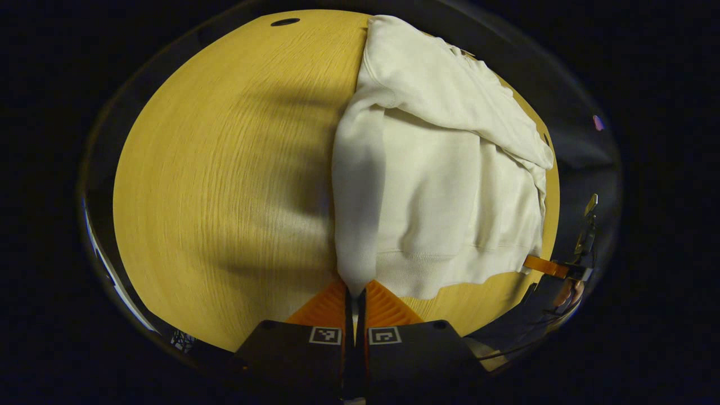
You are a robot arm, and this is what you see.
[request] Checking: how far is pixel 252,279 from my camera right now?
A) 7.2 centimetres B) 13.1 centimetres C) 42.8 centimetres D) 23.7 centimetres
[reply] B
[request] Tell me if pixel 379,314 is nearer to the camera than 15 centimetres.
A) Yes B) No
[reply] A
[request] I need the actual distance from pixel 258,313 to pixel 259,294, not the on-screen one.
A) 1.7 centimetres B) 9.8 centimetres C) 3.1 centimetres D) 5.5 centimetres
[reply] C
